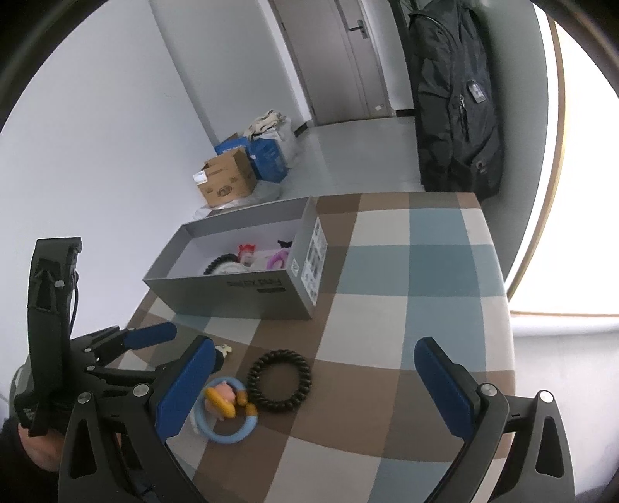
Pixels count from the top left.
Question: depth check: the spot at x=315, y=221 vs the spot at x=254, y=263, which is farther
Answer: spot at x=254, y=263

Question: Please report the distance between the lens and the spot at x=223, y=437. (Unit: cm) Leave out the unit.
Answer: 13.3

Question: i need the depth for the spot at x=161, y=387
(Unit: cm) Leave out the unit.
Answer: 6.2

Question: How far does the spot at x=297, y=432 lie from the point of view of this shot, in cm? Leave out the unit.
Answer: 13.7

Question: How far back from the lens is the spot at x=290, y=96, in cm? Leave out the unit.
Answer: 193.1

